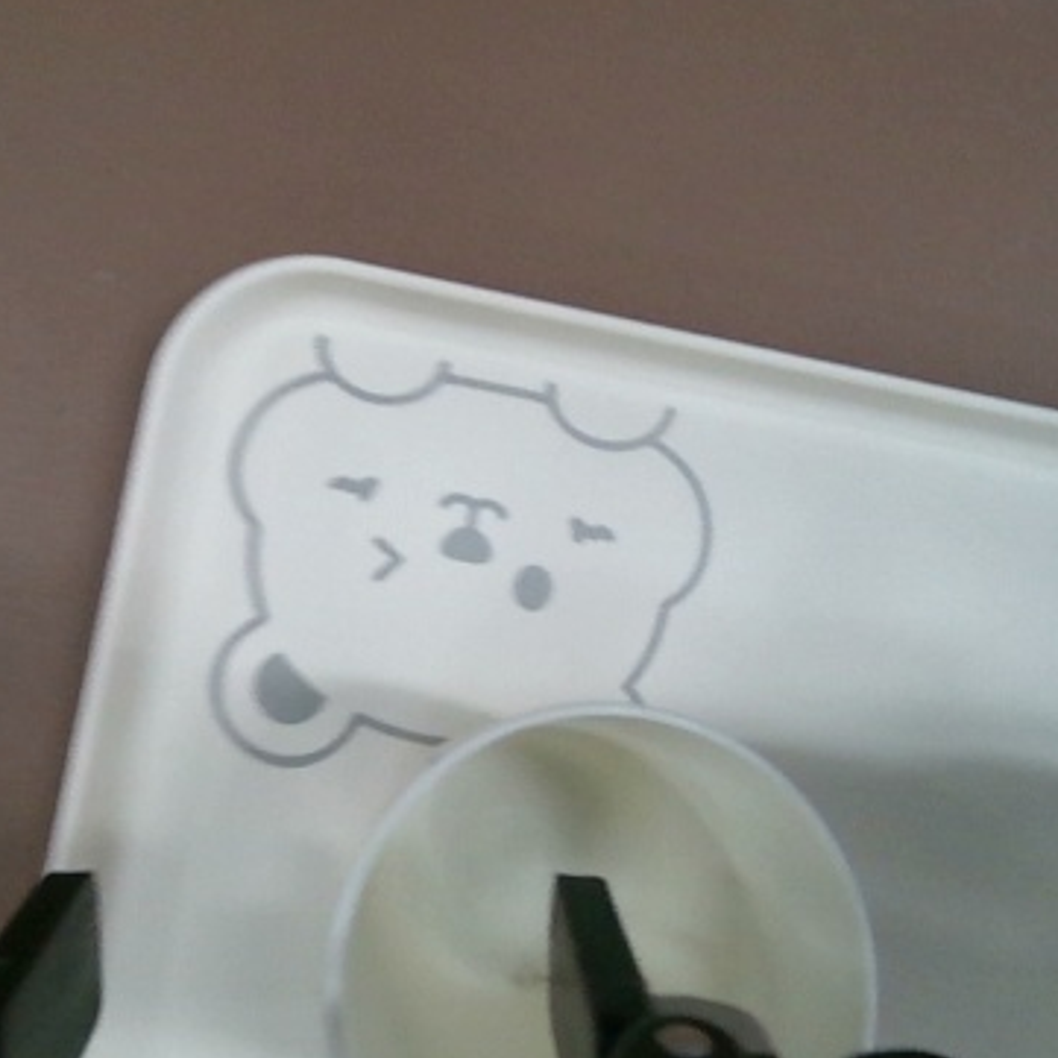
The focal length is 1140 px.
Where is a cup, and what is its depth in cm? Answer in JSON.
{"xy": [740, 904], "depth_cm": 21.7}
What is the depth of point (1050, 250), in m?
0.25
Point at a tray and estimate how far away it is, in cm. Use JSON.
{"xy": [426, 508], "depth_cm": 23.5}
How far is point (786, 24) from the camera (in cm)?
25.3
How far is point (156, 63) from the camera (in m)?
0.24
